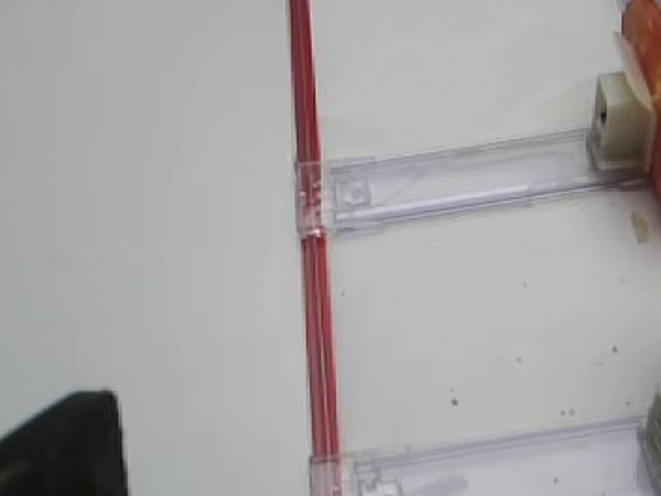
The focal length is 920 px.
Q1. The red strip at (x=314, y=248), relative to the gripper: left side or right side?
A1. left

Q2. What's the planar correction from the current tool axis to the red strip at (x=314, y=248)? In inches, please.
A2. left: 2.0 in, down: 3.1 in

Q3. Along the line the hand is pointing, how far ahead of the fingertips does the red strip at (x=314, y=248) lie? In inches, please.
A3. 10.4 in

